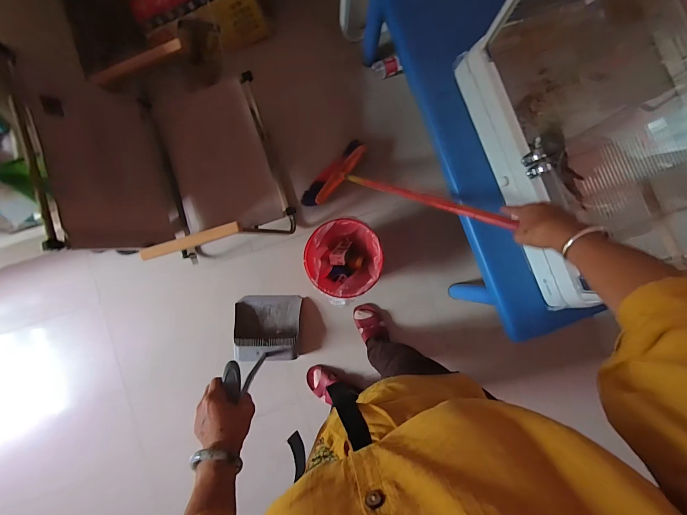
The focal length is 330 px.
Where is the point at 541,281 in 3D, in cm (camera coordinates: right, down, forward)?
(47.3, 5.8, 77.7)

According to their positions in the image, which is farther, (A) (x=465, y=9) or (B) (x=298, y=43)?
(B) (x=298, y=43)

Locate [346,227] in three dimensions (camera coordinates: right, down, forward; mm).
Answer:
(9, -97, 1042)

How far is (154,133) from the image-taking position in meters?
1.013

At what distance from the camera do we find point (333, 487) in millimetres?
262

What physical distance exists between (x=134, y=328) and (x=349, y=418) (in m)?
1.208

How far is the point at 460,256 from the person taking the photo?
1278 mm

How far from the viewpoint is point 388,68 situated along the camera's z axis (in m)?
1.247

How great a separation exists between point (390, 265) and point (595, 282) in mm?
994

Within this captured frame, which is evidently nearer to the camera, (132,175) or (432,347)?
(132,175)

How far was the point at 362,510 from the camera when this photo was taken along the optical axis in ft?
0.780

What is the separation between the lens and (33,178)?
25.54 inches

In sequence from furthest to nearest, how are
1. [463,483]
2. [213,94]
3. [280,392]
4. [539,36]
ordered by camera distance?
1. [280,392]
2. [213,94]
3. [539,36]
4. [463,483]

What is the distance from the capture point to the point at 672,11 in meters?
0.720

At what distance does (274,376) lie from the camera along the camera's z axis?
1313 millimetres

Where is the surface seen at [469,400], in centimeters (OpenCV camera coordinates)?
(11.4, 13.0, 29.6)

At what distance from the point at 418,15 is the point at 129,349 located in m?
1.545

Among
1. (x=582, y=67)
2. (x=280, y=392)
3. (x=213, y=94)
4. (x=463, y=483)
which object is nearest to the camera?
(x=463, y=483)

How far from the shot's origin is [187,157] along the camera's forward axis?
1061mm

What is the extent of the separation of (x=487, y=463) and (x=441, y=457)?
0.107 feet

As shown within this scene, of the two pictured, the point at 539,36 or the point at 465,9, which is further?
the point at 465,9

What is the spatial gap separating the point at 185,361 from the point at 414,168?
1346 mm

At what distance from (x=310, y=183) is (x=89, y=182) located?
741 millimetres
